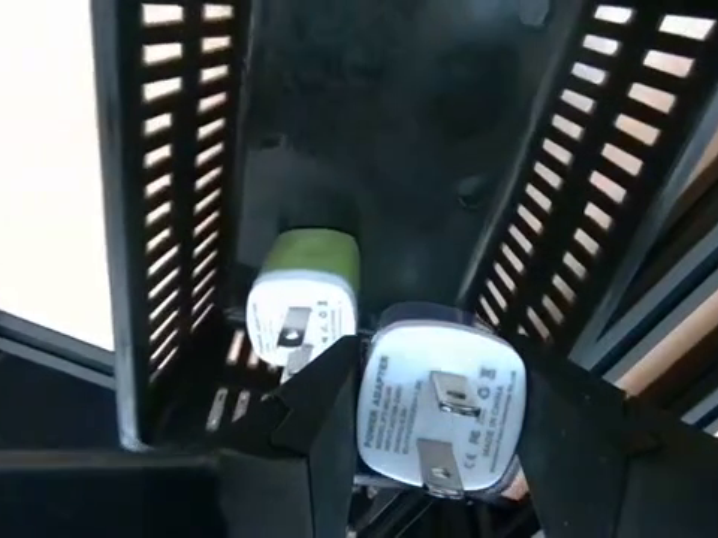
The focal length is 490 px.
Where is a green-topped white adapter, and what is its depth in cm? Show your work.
Position in the image: (301, 299)
Edges: (247, 304), (356, 304)
Size in pixels = 356 - 247 = 109 px
Real size: about 3.1 cm
Distance from the camera = focal length * real size / size in pixels = 490 * 3.1 / 109 = 13.9 cm
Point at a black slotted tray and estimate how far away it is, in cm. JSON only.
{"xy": [350, 135], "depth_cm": 14.4}
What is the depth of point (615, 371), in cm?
19.3
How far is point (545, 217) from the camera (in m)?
0.143
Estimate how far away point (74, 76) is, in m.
0.134
